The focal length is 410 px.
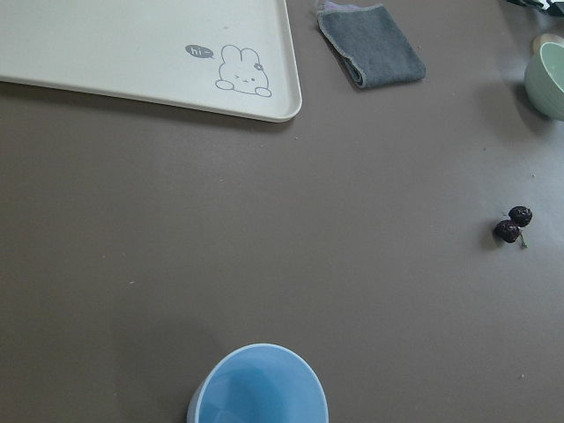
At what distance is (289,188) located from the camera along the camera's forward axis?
392 mm

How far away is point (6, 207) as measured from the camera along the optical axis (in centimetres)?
29.1

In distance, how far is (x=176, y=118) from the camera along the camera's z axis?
0.376 meters

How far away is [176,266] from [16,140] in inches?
6.11

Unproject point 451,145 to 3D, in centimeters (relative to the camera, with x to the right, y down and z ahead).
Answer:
(21.2, -8.5, 51.5)

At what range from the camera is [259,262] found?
1.144 feet

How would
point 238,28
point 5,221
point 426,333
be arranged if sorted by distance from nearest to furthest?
point 5,221, point 426,333, point 238,28

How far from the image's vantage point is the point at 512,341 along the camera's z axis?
420 mm

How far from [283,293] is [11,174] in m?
0.226

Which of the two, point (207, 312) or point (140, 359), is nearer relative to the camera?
point (140, 359)

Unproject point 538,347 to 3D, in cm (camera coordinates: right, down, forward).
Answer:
(26.9, 14.1, 43.0)

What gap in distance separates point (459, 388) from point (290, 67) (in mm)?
365

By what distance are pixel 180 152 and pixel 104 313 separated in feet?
0.491

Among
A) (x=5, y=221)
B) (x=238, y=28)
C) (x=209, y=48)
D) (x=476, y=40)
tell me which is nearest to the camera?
(x=5, y=221)

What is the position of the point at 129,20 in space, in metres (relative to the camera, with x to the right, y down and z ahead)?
(-0.150, -0.189, 0.399)

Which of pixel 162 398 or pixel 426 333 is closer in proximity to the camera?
pixel 162 398

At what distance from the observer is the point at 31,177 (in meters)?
0.306

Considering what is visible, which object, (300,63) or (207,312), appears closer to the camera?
(207,312)

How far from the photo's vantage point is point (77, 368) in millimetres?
268

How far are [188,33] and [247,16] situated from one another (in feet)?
0.268

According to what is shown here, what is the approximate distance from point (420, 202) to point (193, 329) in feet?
0.923

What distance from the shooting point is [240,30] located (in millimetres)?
452

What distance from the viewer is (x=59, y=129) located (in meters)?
0.329
